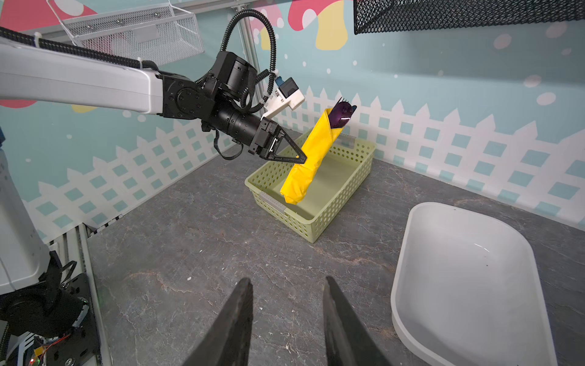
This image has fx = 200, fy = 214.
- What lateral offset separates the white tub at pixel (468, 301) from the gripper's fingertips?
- 0.292 m right
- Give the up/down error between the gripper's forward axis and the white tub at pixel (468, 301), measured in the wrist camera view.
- 0.228 m down
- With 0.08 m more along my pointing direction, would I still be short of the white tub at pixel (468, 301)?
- Yep
